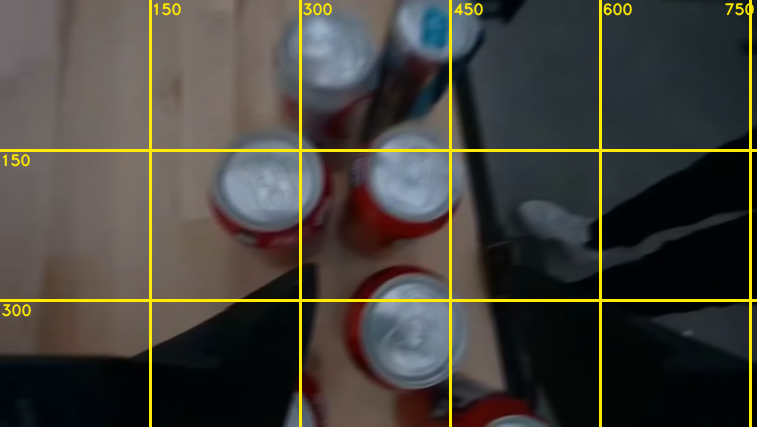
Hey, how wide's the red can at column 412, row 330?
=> About 6.2 centimetres across.
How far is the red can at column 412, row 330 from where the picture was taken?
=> Estimated at 18.8 centimetres.
